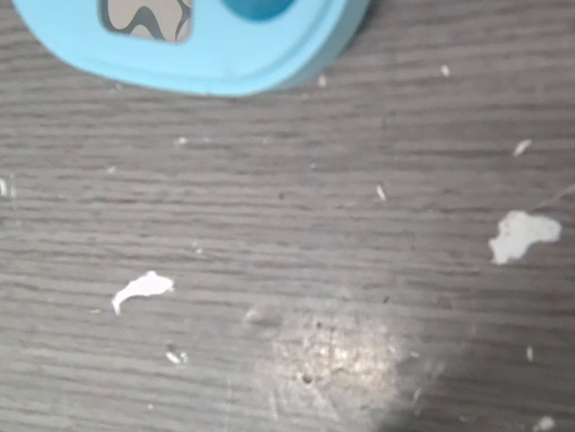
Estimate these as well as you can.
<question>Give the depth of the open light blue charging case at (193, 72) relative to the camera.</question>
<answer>79 mm</answer>
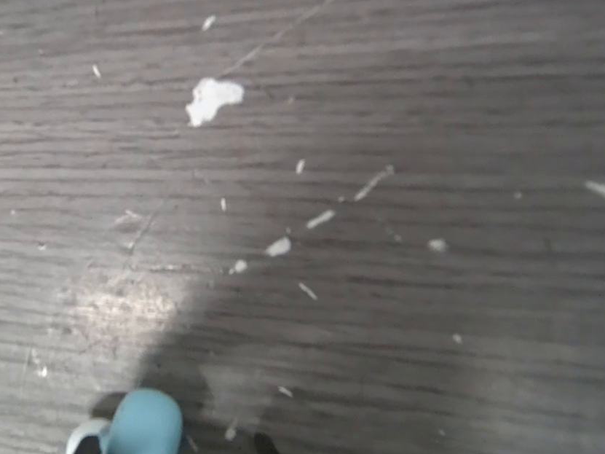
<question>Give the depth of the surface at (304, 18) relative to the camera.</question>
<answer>83 mm</answer>
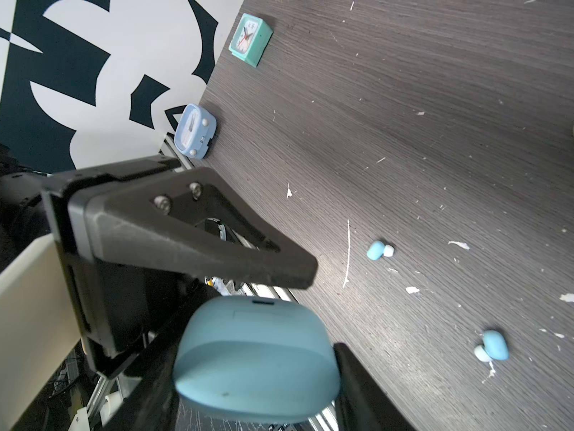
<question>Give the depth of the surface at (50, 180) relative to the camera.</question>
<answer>79 mm</answer>
